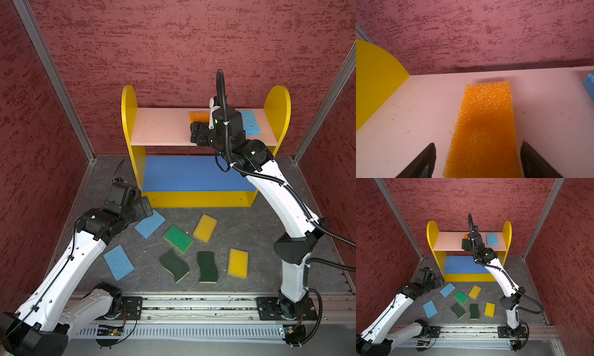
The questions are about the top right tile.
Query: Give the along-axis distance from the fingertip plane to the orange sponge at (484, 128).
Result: 0.024 meters from the fingertips.
